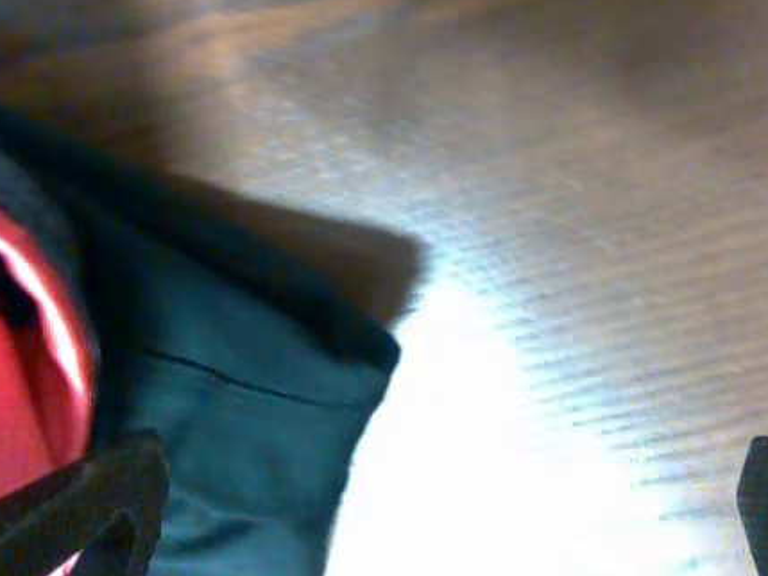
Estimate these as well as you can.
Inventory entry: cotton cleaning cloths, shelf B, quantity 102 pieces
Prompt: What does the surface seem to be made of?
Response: wood

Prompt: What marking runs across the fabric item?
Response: A thin dark line, like a seam or crease, runs across it.

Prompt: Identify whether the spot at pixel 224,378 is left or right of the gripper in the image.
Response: Left, as far as I can tell.

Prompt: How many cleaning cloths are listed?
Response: 102 pieces

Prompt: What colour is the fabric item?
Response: dark teal

